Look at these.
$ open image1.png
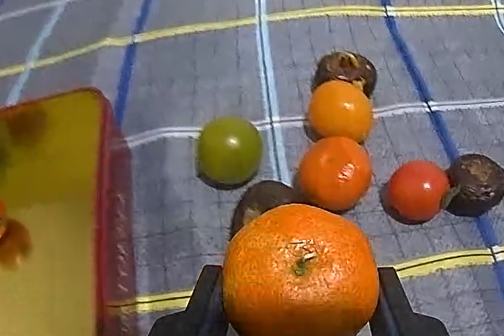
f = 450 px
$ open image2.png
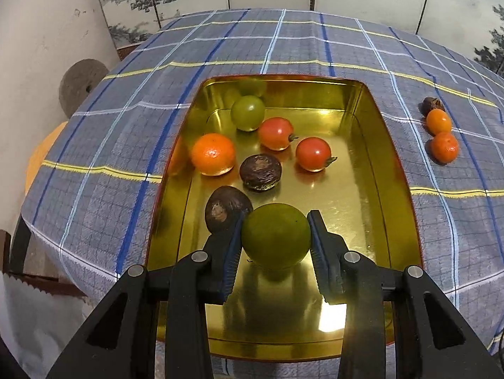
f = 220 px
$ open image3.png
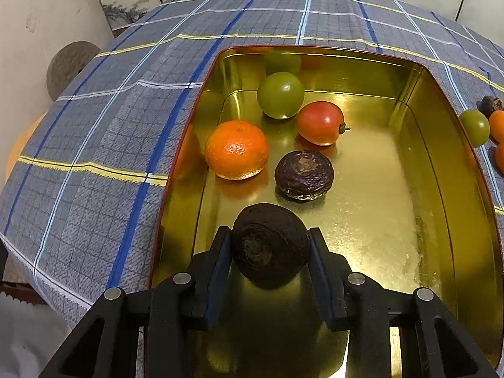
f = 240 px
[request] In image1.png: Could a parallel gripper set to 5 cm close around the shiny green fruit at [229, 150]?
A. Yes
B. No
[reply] A
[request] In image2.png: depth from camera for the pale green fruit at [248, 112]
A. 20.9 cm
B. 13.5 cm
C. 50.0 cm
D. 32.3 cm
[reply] A
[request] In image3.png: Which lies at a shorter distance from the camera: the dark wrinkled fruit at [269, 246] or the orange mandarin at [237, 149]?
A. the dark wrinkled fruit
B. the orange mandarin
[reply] A
